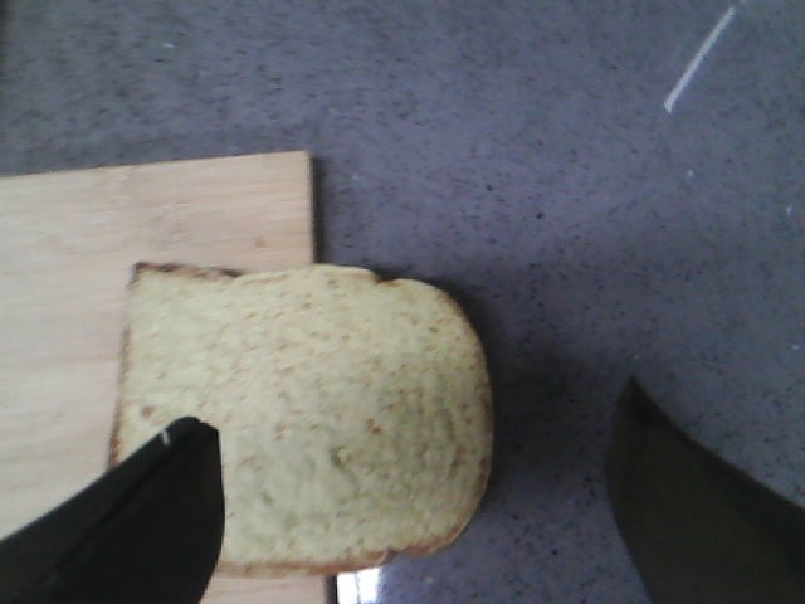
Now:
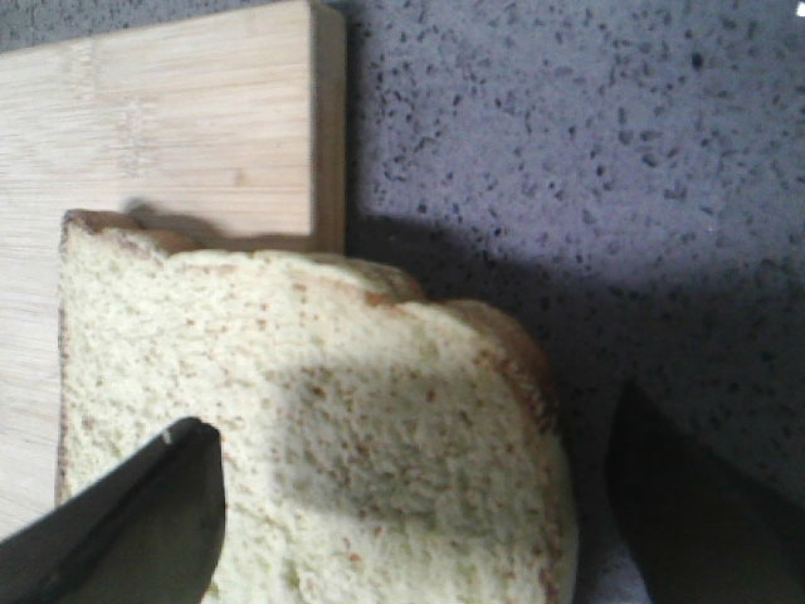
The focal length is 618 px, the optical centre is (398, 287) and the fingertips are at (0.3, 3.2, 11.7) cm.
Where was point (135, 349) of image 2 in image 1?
[200, 343]
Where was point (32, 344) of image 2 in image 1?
[31, 395]
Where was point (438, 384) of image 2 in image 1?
[418, 316]
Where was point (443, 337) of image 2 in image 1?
[418, 292]
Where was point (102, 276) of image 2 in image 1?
[172, 299]
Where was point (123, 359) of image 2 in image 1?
[188, 352]
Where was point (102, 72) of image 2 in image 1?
[140, 186]
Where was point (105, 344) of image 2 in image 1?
[170, 346]
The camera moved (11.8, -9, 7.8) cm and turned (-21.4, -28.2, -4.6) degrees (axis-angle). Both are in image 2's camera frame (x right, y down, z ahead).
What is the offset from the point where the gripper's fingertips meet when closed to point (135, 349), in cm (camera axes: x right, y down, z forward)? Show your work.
Match in image 1: (200, 343)
Lens distortion: small
Without the rotation = (200, 343) rotated by (21.4, 28.2, 4.6) degrees = (519, 101)
Parallax in x = 519 − 135 = 384 px
Pixels from centre = 519 − 398 = 121 px
Depth = (focal length × move right − pixels from centre × move ahead) ÷ parallax = (618 × 11.8 − 121 × 7.8) ÷ 384 = (7292.4 − 943.8) ÷ 384 = 6348.6 ÷ 384 = 16.5 cm
Right of the camera = (x − centre x) × depth ÷ focal length = (135 − 398) × 16.5 ÷ 618 = -7.0 cm
Down from the camera = (y − centre y) × depth ÷ focal length = (349 − 287) × 16.5 ÷ 618 = 1.7 cm
Offset = (right, down, depth) − fingertips = (-7.0, 1.7, 16.5) − (0.3, 3.2, 11.7) = (-7.3, -1.5, 4.8) cm
Between the fingers? no
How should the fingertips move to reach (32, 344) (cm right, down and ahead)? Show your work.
Match in image 1: (31, 395)
Lens distortion: small
Without the rotation = (31, 395) rotated by (21.4, 28.2, 4.6) degrees = (374, 144)
Parallax in x = 374 − 32 = 342 px
Pixels from centre = 374 − 398 = -24 px
Depth = (focal length × move right − pixels from centre × move ahead) ÷ parallax = (618 × 11.8 − (-24) × 7.8) ÷ 342 = (7292.4 − (-187.2)) ÷ 342 = 7479.6 ÷ 342 = 21.9 cm
Right of the camera ≈ -12.8 cm
Down from the camera ≈ 2.0 cm
Offset = (right, down, depth) − fingertips = (-12.8, 2.0, 21.9) − (0.3, 3.2, 11.7) = (-13.1, -1.2, 10.2) cm
Between the fingers? no
